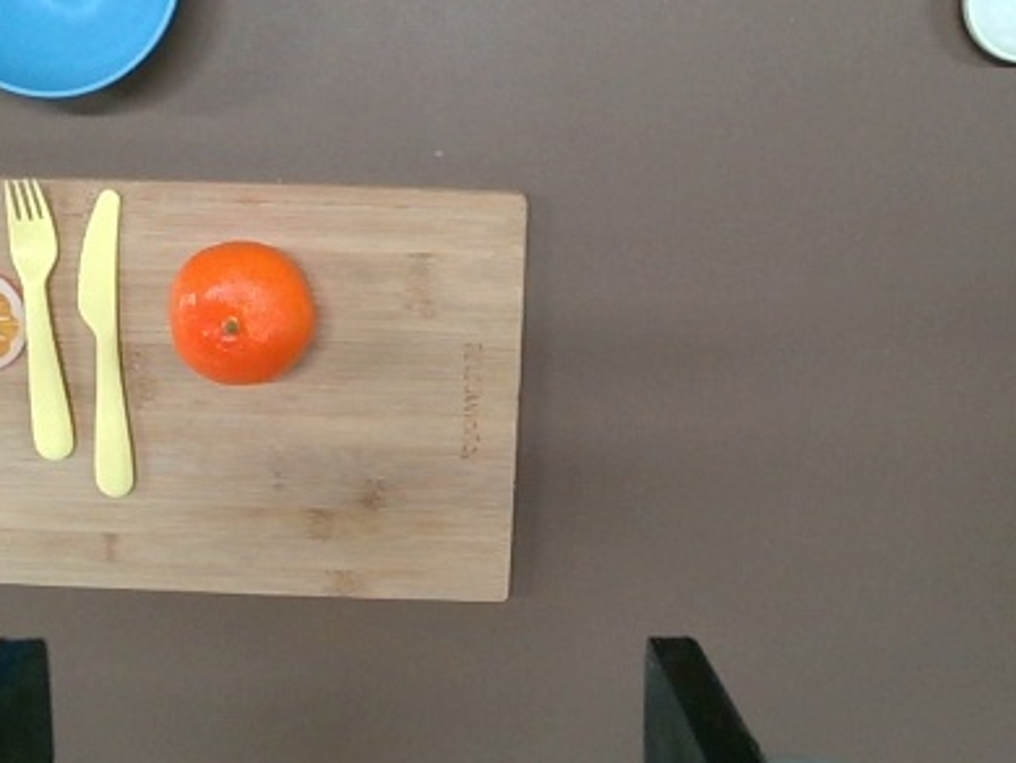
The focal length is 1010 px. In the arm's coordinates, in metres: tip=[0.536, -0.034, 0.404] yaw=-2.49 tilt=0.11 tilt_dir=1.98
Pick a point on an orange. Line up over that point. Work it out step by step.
Orange: pixel (240, 300)
Going straight down, the gripper lands at: (414, 253)
Offset right in the image ≈ -0.086 m
Offset up in the image ≈ -0.014 m
Image right, in the arm's axes = (cos(yaw), sin(yaw)) = (cos(-2.49), sin(-2.49)) = (-0.795, -0.606)
Image up, in the arm's axes = (-sin(yaw), cos(yaw)) = (0.606, -0.795)
Move = offset right × image right + offset up × image up = -0.086 × (-0.795, -0.606) + (-0.014) × (0.606, -0.795) = (0.060, 0.063) m
Target = tip + move = (0.536, -0.034) + (0.060, 0.063) = (0.596, 0.029) m
Length of the move = √(0.060² + 0.063²) = 0.087 m
Lined up already (within 0.02 m)? 0.087 ≥ 0.02, so no
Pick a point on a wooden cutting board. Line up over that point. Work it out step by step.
Wooden cutting board: pixel (358, 477)
Going straight down, the gripper lands at: (414, 253)
Offset right in the image ≈ -0.034 m
Offset up in the image ≈ -0.130 m
Image right, in the arm's axes = (cos(yaw), sin(yaw)) = (cos(-2.49), sin(-2.49)) = (-0.795, -0.606)
Image up, in the arm's axes = (-sin(yaw), cos(yaw)) = (0.606, -0.795)
Move = offset right × image right + offset up × image up = -0.034 × (-0.795, -0.606) + (-0.130) × (0.606, -0.795) = (-0.052, 0.124) m
Target = tip + move = (0.536, -0.034) + (-0.052, 0.124) = (0.484, 0.090) m
Length of the move = √((-0.052)² + 0.124²) = 0.134 m
Lined up already (within 0.02 m)? 0.134 ≥ 0.02, so no
